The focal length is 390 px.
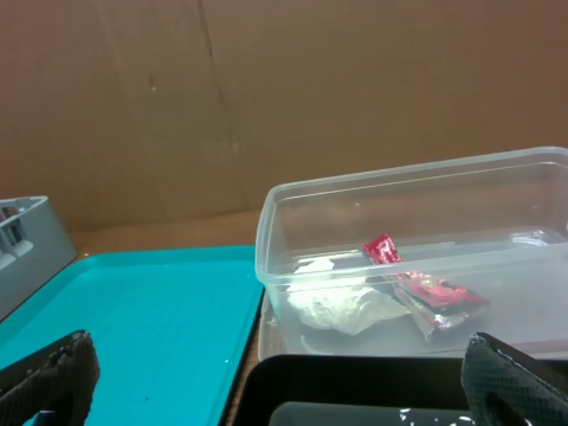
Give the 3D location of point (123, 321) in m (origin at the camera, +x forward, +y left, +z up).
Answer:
(0.423, 0.178, -0.120)

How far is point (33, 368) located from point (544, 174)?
46.0 centimetres

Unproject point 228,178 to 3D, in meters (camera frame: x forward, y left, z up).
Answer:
(0.632, 0.090, 0.057)

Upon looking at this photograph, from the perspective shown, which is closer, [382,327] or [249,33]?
[382,327]

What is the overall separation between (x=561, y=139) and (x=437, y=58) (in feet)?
0.730

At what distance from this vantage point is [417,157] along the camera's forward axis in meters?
0.589

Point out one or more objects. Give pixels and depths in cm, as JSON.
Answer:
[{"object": "plain brown cardboard backdrop", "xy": [140, 96], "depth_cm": 58.2}]

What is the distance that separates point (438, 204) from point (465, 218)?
0.037 metres

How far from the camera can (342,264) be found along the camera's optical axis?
446 mm

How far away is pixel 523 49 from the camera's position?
1.678ft

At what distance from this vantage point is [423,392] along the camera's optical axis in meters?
0.269

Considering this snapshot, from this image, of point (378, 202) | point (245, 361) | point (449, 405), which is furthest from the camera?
point (378, 202)

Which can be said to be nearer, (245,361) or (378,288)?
(378,288)

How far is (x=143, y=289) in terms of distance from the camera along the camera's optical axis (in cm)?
47.8

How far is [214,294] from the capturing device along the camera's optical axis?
443 mm

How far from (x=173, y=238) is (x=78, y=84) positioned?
0.912 ft

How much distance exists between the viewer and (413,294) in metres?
0.279

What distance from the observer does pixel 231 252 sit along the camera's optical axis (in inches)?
19.93
